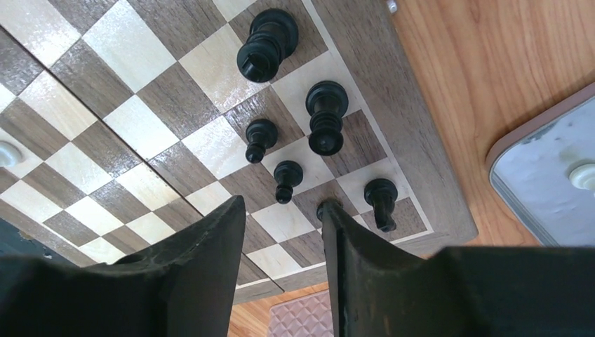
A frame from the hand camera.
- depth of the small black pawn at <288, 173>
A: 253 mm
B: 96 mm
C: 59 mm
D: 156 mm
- D
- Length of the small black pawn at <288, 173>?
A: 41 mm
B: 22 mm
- B
